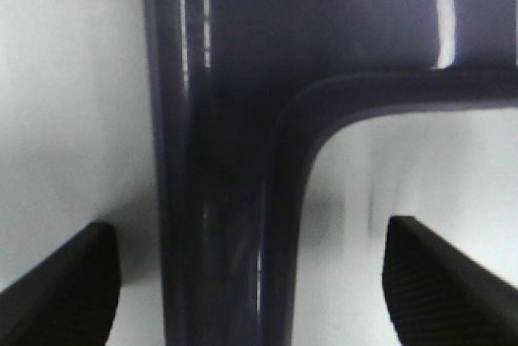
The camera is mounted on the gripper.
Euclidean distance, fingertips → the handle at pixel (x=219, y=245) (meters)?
0.008m
